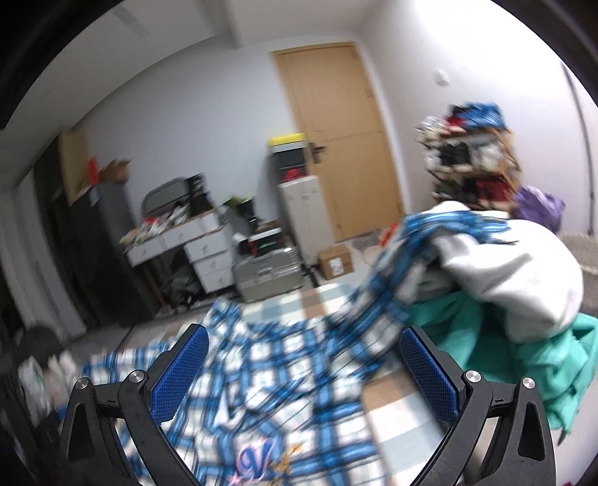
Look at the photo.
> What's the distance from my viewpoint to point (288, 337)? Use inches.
~20.1 in.
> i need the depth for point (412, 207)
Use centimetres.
~212.4 cm.
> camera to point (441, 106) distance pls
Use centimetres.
~114.5 cm.
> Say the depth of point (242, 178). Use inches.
~74.9 in.
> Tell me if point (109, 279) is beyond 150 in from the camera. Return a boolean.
False
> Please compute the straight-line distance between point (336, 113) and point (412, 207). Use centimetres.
~119.0 cm.
